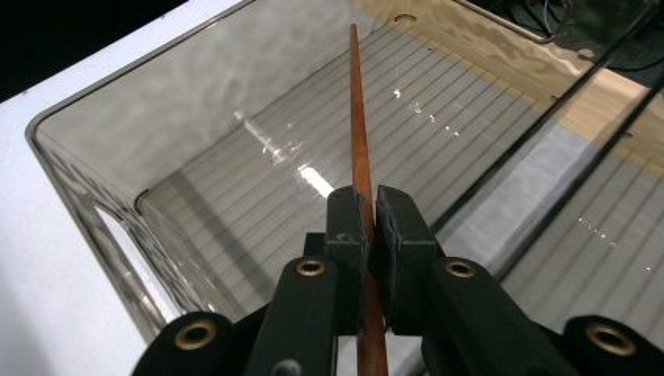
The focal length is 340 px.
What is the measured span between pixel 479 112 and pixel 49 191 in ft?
0.958

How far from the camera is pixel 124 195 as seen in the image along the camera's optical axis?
0.675ft

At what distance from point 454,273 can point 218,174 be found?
0.182 metres

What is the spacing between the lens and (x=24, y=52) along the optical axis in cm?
29.1

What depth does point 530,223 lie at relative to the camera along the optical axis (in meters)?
0.190

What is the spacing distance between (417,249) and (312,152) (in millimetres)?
157

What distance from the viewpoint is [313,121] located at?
23.4 cm

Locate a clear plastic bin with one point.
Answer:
(196, 86)

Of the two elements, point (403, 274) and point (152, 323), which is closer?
point (403, 274)

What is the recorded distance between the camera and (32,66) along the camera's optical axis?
0.289 meters

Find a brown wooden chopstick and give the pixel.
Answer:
[359, 101]

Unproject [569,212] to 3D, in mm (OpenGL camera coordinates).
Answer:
(134, -14, -191)

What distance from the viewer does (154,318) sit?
11.4cm

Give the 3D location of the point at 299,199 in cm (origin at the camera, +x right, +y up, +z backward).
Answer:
(-1.9, -0.7, -20.6)

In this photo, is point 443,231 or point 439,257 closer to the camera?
point 439,257

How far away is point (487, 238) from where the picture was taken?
0.187 meters

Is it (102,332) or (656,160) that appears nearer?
(102,332)

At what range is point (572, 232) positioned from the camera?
0.186 metres

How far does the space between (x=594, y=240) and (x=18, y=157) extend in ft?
1.222
